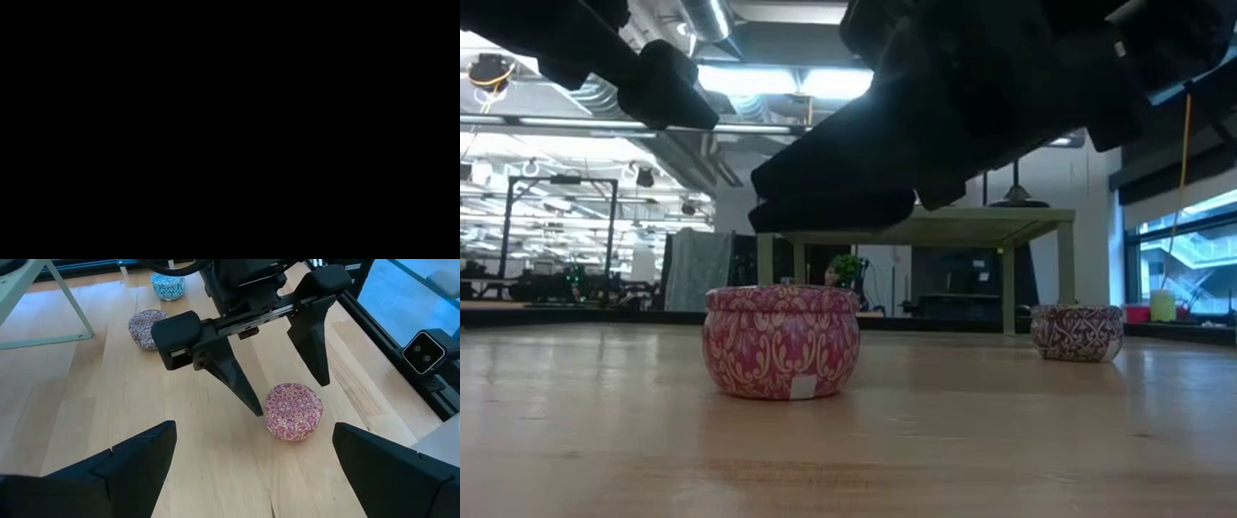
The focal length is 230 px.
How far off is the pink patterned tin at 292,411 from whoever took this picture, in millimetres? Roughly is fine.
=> Roughly 250 millimetres from the viewpoint.
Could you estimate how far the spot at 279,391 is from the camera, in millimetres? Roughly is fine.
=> The camera is 266 millimetres from the spot at 279,391.
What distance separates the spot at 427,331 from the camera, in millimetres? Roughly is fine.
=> About 294 millimetres.
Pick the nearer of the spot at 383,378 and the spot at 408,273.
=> Going with the spot at 383,378.
